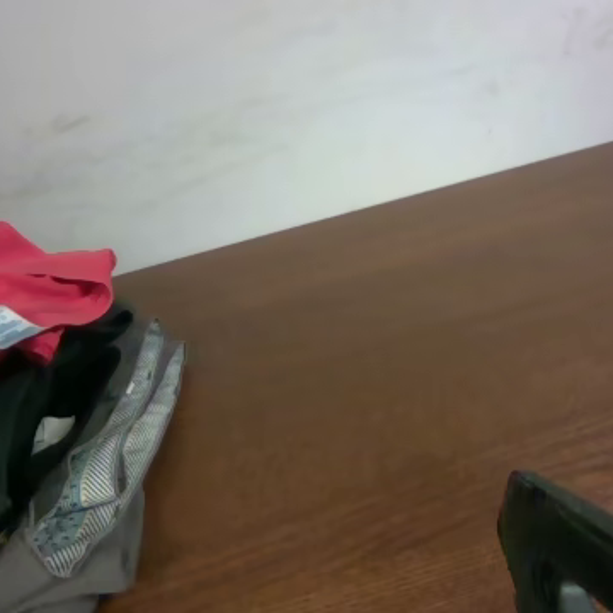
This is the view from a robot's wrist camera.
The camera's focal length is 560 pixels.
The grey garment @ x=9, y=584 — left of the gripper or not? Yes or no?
yes
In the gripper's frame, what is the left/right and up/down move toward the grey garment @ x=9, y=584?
Move the gripper 9.7 cm to the left and 13.8 cm down.
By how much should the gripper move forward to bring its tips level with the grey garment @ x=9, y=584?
About 8.8 cm along the axis.
